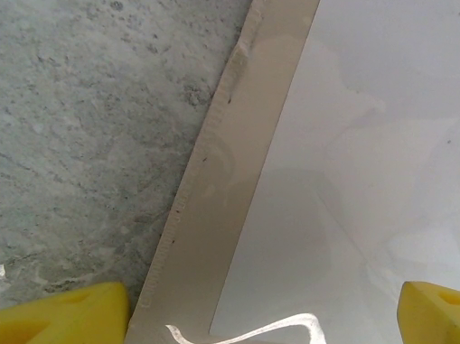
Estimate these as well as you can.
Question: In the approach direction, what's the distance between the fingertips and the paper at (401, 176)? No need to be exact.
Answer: 3 cm

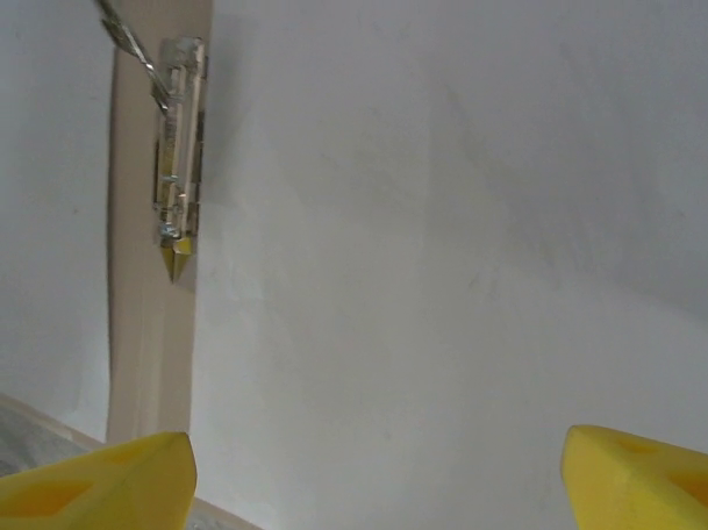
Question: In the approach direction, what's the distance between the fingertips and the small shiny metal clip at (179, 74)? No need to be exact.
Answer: 14 cm

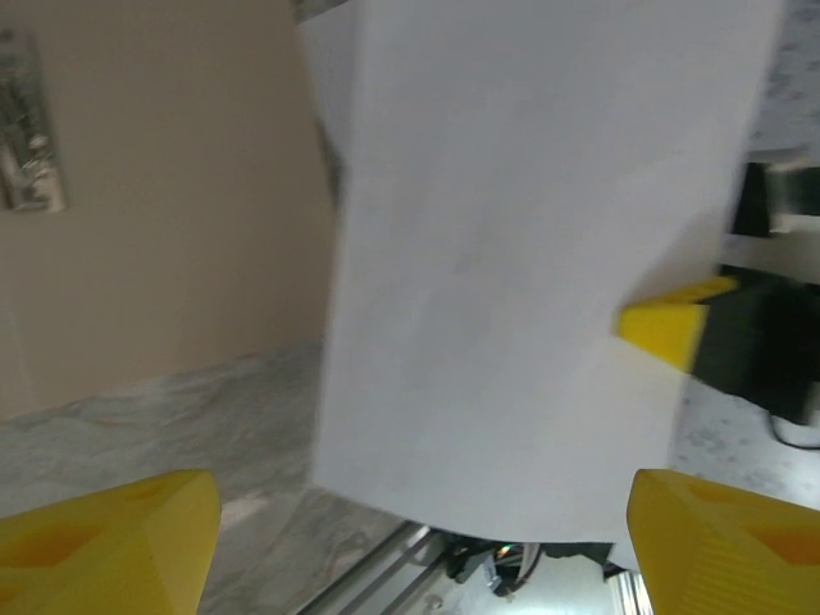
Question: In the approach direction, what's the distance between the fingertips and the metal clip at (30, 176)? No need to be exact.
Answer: 20 cm

